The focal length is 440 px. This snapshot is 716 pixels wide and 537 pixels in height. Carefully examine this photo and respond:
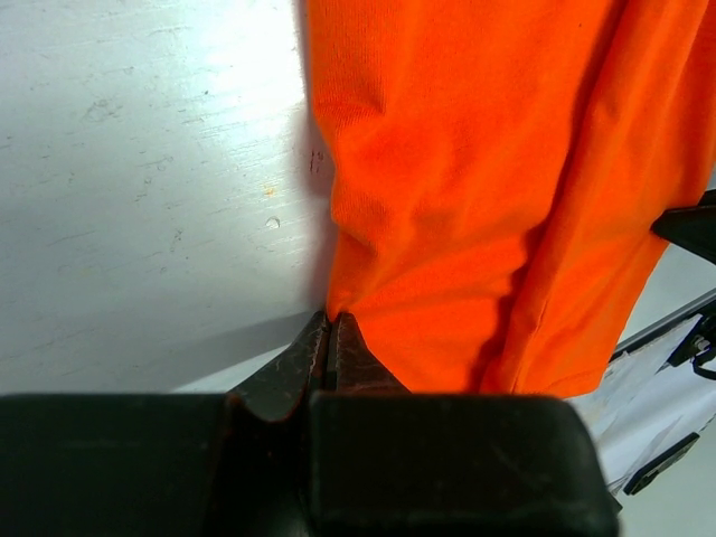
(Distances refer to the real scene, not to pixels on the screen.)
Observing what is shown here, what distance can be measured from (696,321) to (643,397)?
139 millimetres

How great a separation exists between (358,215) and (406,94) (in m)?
0.034

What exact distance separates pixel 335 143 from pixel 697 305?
38.2 cm

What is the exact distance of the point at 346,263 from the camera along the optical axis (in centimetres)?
13.5

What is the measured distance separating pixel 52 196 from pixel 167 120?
1.12 inches

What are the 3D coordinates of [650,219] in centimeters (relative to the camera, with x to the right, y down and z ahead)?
(14.1, -2.5, 20.4)

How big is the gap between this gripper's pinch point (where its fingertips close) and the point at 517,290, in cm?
8.6

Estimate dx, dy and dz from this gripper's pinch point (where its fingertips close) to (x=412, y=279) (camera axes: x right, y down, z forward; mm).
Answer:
(27, -15, 4)

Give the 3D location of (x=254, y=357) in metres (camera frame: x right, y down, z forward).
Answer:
(-0.031, 0.028, 0.145)

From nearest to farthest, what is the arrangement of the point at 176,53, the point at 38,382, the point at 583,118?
the point at 176,53 < the point at 38,382 < the point at 583,118

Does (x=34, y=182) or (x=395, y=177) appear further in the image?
(x=395, y=177)

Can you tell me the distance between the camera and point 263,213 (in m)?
0.116

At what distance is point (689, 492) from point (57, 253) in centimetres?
120.3

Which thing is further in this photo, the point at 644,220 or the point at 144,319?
the point at 644,220

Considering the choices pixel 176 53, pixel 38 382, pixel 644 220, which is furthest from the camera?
pixel 644 220

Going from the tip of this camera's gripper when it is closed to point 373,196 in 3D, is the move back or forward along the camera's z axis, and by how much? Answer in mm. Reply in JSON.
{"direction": "back", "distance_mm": 29}

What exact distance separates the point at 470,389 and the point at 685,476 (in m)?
1.014

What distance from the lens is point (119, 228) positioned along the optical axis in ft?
0.329

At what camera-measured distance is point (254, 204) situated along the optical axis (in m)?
0.113

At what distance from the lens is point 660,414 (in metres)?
0.577

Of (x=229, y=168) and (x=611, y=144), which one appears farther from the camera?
(x=611, y=144)

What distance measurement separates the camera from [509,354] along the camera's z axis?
20.0cm

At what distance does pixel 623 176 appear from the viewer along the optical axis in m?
0.172

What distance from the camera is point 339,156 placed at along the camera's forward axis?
0.369 ft

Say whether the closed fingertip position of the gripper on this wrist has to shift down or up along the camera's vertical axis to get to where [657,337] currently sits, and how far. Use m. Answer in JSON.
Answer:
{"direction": "down", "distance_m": 0.034}

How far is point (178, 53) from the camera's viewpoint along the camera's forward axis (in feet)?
0.283

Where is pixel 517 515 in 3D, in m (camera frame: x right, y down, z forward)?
(0.011, 0.016, 0.029)
